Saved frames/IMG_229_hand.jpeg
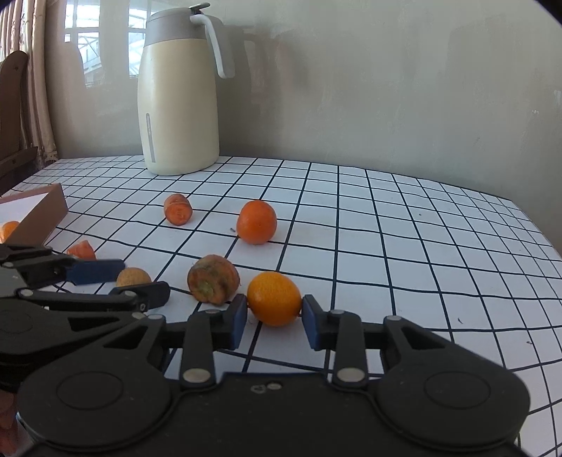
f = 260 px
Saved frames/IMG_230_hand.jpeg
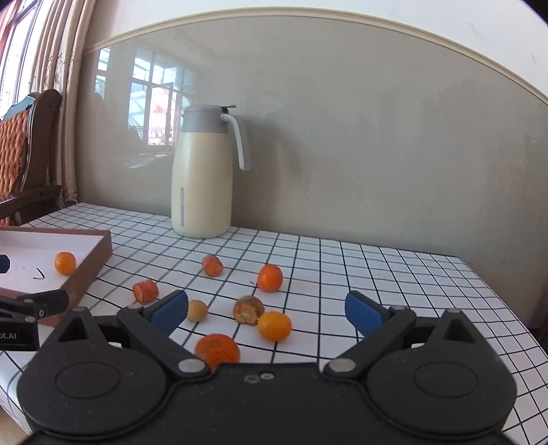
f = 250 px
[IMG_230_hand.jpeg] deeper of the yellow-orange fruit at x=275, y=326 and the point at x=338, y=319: the point at x=338, y=319
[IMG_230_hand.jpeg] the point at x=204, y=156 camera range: 472 mm
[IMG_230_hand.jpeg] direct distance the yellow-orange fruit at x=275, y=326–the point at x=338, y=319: 102 mm
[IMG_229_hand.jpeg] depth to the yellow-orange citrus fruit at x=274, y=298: 138 mm
